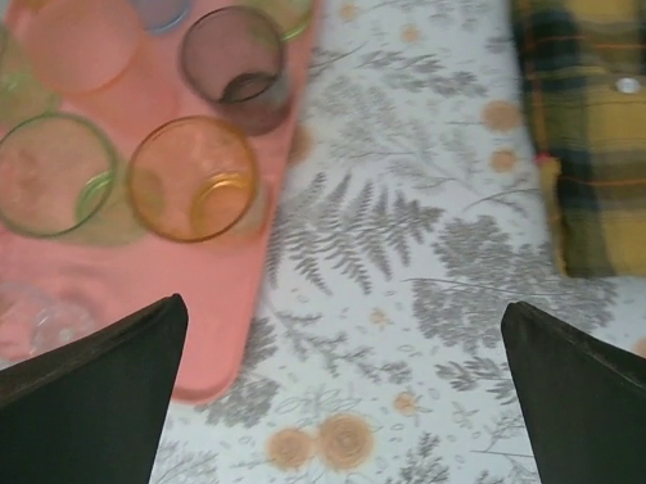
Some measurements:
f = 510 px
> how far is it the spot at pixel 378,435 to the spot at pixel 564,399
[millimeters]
285
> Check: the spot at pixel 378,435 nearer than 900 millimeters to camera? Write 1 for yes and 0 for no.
1
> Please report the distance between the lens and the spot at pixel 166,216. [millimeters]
377
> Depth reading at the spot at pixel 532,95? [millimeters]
387
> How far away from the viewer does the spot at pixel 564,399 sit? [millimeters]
104
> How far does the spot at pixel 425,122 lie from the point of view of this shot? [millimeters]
412
